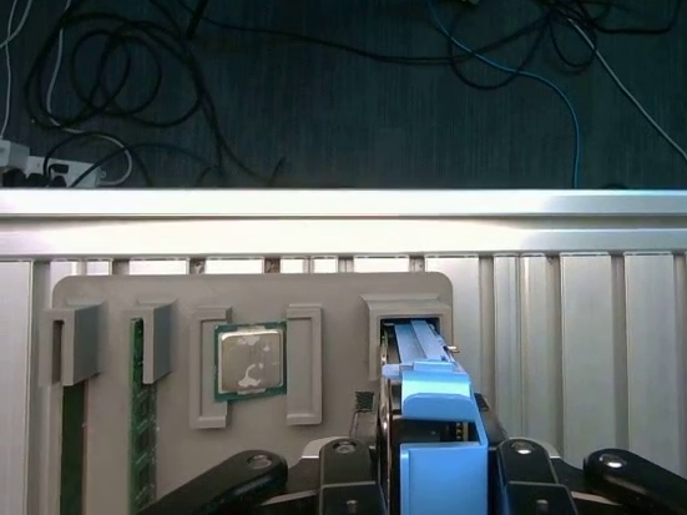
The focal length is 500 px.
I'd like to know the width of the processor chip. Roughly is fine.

3 cm

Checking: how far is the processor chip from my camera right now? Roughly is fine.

25 cm

